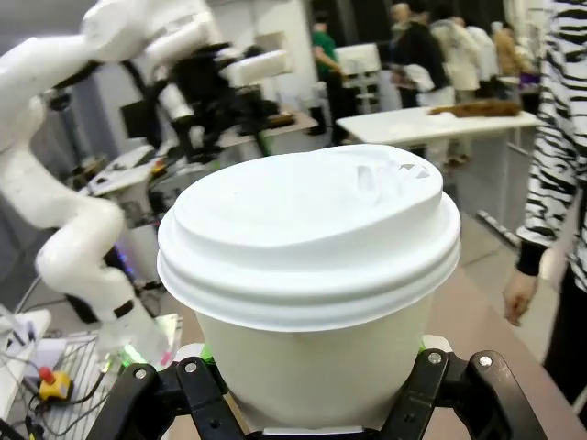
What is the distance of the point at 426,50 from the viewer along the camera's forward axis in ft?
7.952

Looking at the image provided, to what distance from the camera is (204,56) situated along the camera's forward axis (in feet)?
1.153

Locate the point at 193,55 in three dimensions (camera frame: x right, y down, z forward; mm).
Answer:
(-116, -201, 344)

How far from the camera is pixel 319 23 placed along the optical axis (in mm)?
3691

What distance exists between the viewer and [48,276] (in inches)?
20.29

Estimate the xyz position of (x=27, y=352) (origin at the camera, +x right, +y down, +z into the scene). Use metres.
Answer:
(-0.730, 0.343, 0.661)

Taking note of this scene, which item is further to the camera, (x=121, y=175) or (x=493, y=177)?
(x=493, y=177)

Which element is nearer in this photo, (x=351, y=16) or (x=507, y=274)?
(x=507, y=274)

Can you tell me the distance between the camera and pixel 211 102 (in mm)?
394

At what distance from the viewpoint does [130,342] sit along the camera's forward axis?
0.691m

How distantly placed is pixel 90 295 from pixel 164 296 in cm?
172.4

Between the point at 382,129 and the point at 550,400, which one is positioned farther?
the point at 382,129

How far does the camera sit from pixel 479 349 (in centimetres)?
45.8

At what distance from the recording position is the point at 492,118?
1608mm

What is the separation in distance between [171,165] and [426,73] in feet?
7.243

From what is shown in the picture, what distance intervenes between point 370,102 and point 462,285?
15.661 ft

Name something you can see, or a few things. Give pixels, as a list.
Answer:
- lidded white cup (307,247)

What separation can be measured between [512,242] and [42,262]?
247.2cm
